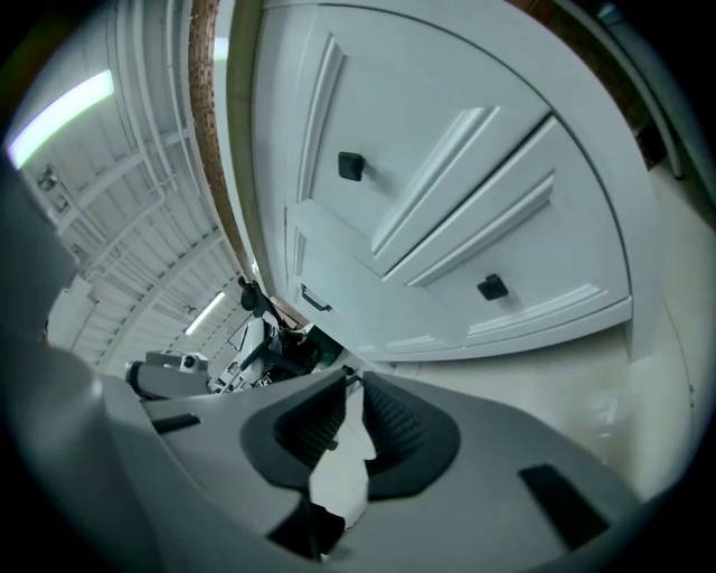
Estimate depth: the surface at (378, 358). About 64.7 centimetres.
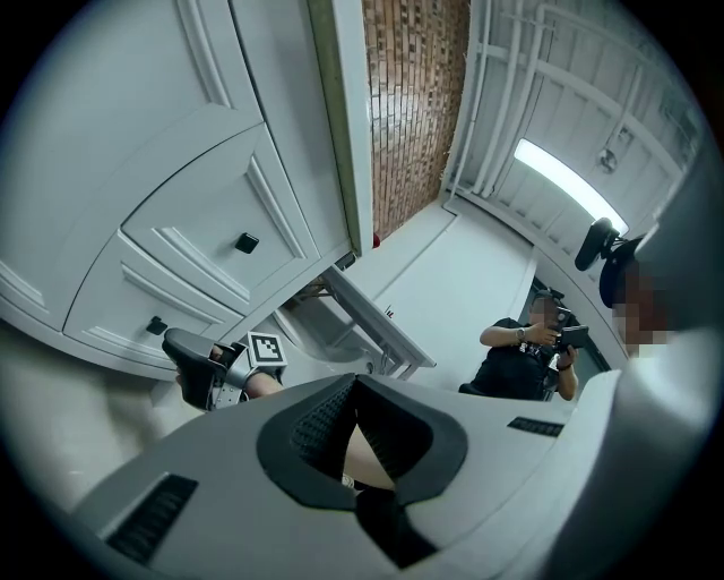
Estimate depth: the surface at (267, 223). About 25.8 centimetres.
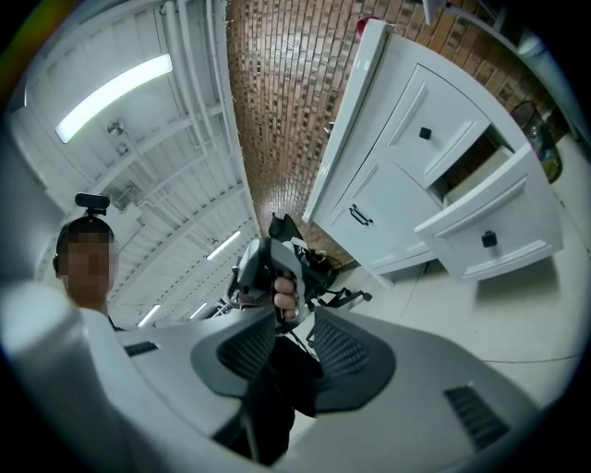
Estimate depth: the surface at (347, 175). About 51.6 centimetres.
